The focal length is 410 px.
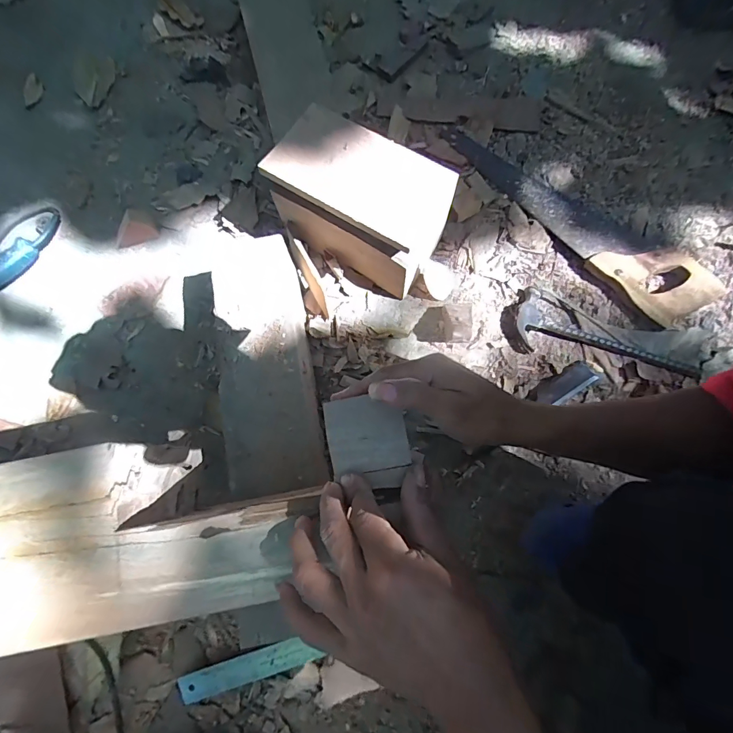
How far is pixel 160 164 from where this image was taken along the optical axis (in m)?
0.763

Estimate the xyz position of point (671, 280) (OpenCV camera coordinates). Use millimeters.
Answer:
(468, -131, 623)

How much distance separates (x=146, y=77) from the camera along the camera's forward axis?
0.802 m

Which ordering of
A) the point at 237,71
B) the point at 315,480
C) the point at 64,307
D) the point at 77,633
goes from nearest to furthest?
the point at 77,633 → the point at 315,480 → the point at 64,307 → the point at 237,71

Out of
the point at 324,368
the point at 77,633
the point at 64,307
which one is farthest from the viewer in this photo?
the point at 64,307

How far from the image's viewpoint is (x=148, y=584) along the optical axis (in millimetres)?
297

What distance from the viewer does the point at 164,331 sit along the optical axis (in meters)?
0.685

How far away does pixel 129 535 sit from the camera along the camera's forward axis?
0.305 m

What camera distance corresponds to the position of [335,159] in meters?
0.547

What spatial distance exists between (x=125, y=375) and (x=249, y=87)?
576 mm

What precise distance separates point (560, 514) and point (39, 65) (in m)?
1.231

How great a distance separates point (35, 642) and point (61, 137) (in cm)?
87.2

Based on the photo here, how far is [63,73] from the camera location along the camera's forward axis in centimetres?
79.7

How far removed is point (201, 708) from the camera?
1.797 feet

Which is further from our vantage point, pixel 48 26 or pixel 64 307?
pixel 48 26

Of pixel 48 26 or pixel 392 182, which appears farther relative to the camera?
pixel 48 26

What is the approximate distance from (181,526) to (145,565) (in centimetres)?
3.6

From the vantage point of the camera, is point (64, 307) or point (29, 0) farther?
point (29, 0)

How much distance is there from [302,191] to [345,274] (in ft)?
0.551

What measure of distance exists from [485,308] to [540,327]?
9.0 centimetres

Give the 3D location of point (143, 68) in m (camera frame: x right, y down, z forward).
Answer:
(-0.443, -0.593, 0.806)

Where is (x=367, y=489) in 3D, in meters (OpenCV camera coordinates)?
(0.001, 0.086, 0.284)

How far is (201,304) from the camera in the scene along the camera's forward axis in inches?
27.28
